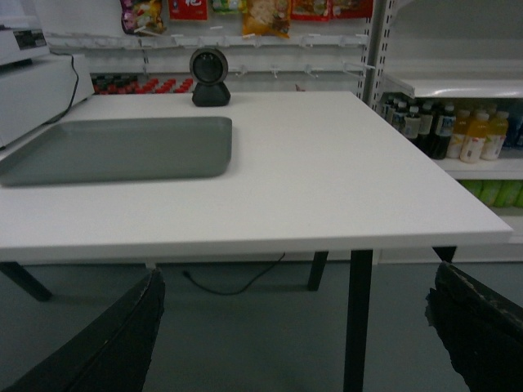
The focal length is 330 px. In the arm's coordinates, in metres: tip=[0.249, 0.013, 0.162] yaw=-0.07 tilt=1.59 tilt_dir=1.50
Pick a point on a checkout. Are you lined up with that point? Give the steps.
Checkout: pixel (328, 180)
Going straight down, the gripper lands: below the picture
Error right in the picture ≈ 0.074 m
Error up in the picture ≈ 0.356 m
Picture right, in the arm's axes = (cos(yaw), sin(yaw)) = (cos(-0.07), sin(-0.07)) = (0.998, -0.070)
Picture up, in the arm's axes = (-sin(yaw), cos(yaw)) = (0.070, 0.998)
Move = error right * picture right + error up * picture up = 0.074 * (0.998, -0.070) + 0.356 * (0.070, 0.998) = (0.099, 0.350) m
New position = tip + move = (0.249, 0.013) + (0.099, 0.350) = (0.348, 0.363) m
Length of the move = sqrt(0.099^2 + 0.350^2) = 0.364 m
Lined up (within 0.02 m)? 0.364 >= 0.02, so no
